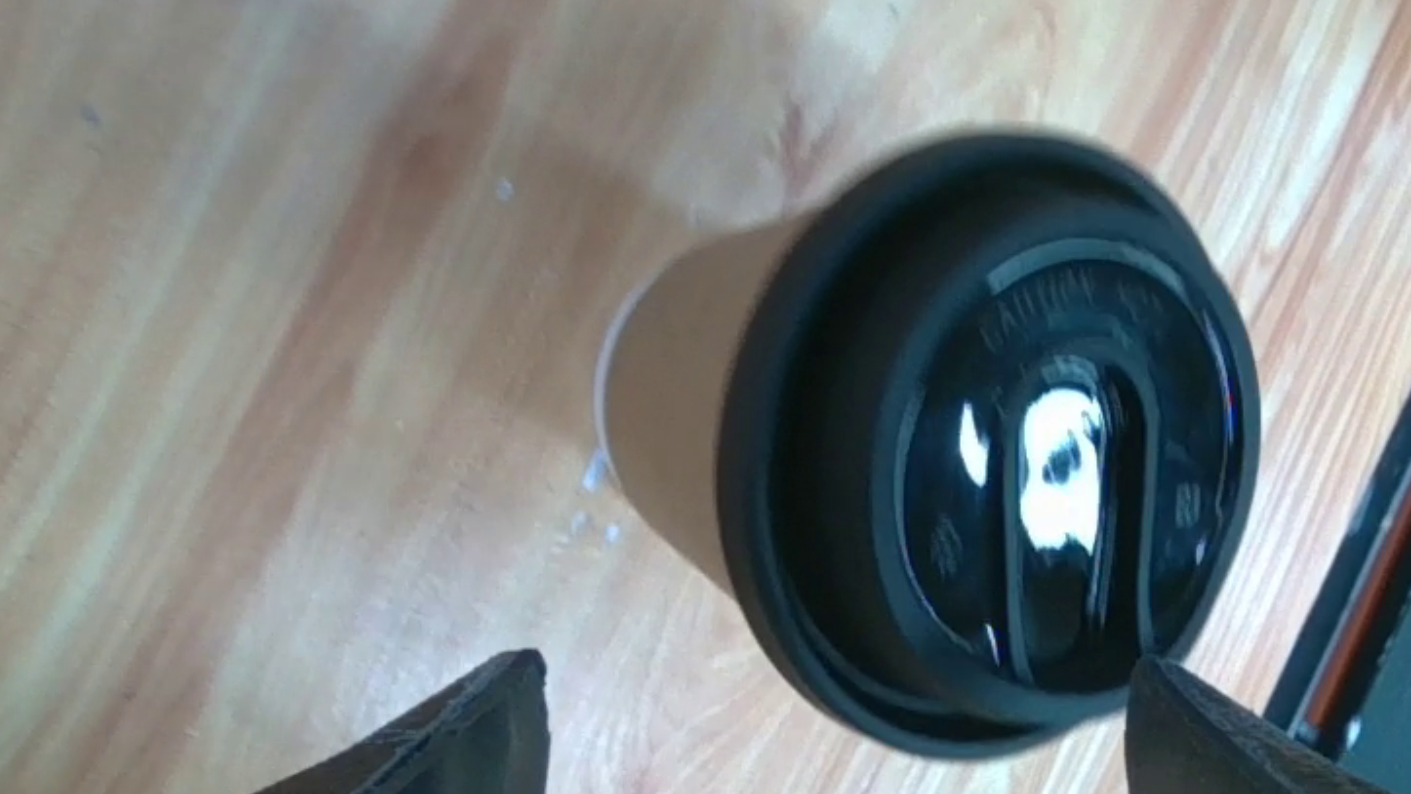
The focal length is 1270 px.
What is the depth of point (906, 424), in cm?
15.2
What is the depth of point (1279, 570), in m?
0.354
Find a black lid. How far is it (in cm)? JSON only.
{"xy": [992, 393], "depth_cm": 15.8}
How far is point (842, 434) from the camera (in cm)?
15.3
